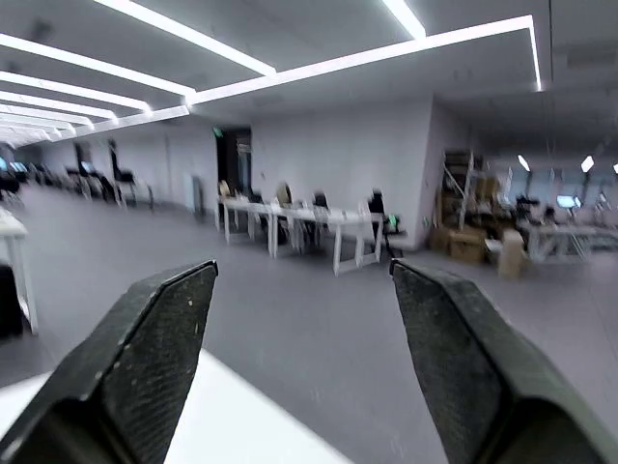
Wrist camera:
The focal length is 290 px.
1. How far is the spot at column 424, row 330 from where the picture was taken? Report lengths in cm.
7.7 centimetres
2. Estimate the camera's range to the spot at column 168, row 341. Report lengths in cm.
6.9 centimetres
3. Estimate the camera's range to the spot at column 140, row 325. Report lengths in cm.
6.0 centimetres
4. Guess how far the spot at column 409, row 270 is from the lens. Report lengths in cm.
8.7 centimetres
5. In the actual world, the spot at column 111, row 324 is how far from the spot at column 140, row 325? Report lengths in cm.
0.6 centimetres
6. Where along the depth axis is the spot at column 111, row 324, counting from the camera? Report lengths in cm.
6.1 centimetres
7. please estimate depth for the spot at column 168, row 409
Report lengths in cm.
6.9 centimetres
